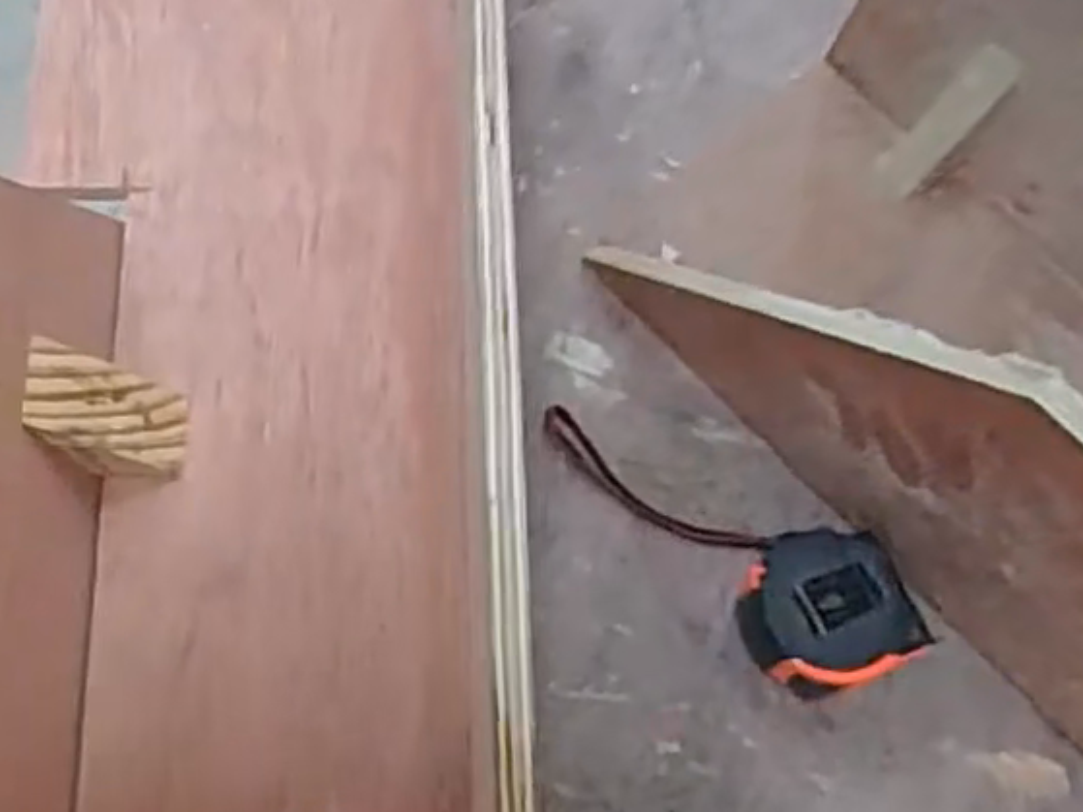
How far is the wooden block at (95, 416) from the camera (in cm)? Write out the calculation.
Edges: (24, 387), (186, 450)
Real span: about 7.2 cm
Span in the image = sqrt((186 - 24)^2 + (450 - 387)^2) = 174 px
Focal length: about 1240 px
Depth = focal length * real span / span in the image = 1240 * 7.2 / 174 = 51.3 cm
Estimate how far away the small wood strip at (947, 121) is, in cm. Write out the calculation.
Edges: (1008, 52), (881, 191)
Real span: about 8.9 cm
Span in the image = sqrt((1008 - 881)^2 + (191 - 52)^2) = 188 px
Depth = focal length * real span / span in the image = 1240 * 8.9 / 188 = 58.7 cm
